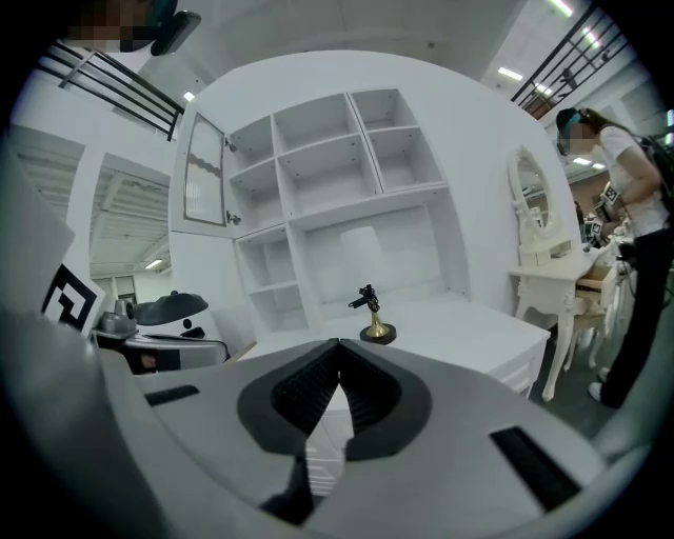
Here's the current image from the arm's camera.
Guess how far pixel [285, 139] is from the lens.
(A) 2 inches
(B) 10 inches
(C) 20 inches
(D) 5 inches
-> (C)
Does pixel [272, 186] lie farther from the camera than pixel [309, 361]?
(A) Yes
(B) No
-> (A)
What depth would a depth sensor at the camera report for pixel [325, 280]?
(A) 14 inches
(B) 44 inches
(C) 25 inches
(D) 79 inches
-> (C)
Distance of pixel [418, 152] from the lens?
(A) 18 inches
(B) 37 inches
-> (A)
